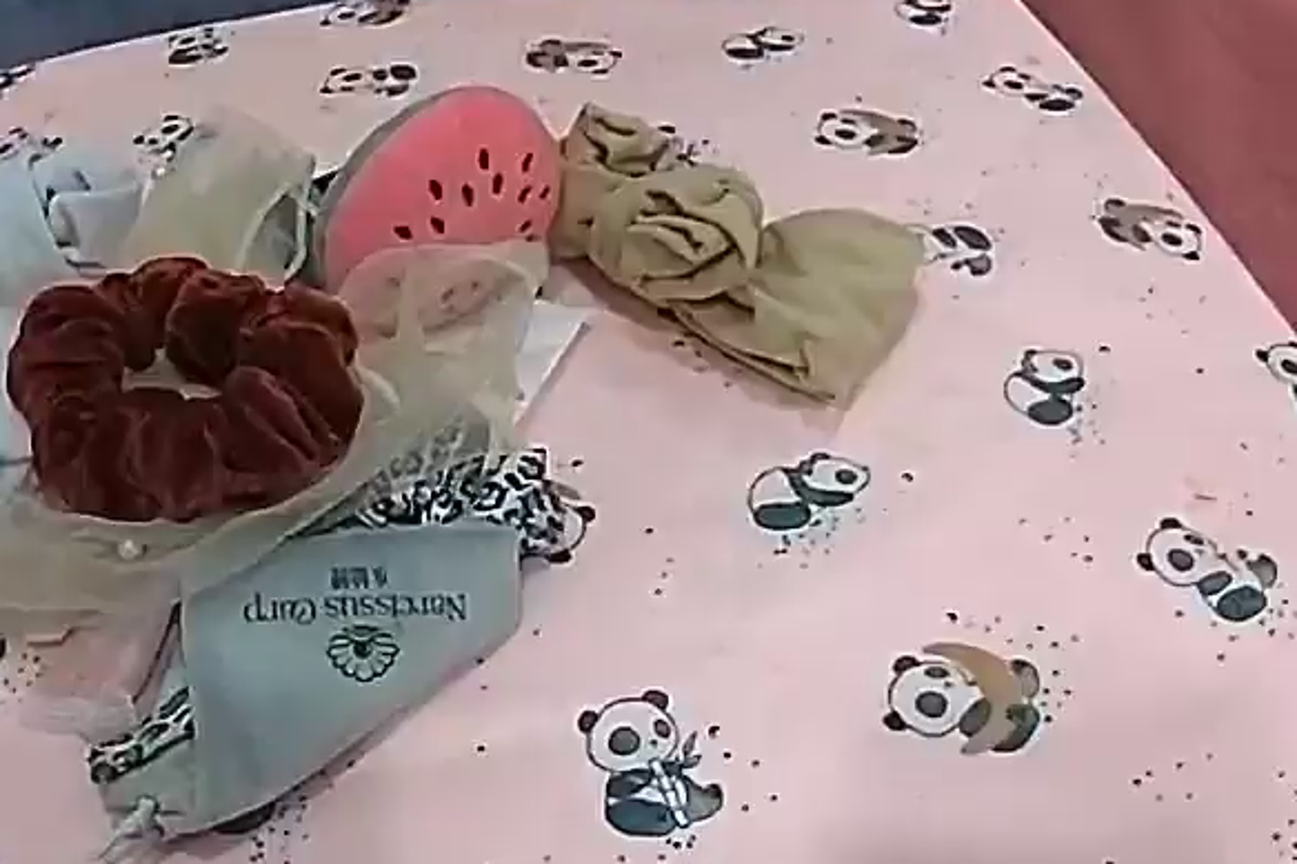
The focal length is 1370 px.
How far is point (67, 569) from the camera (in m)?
0.300
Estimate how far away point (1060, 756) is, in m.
0.271
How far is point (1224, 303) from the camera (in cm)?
36.0
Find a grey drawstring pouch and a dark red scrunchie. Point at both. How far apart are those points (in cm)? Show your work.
Grey drawstring pouch: at (327, 636), depth ~ 29.2 cm
Dark red scrunchie: at (129, 445), depth ~ 29.3 cm
Gap in the image plane ~ 6.0 cm
Depth gap = 29.3 - 29.2 = 0.1 cm
Distance = sqrt(gap in the image plane**2 + depth gap**2) = sqrt(6.0**2 + 0.1**2) = 6.0 cm
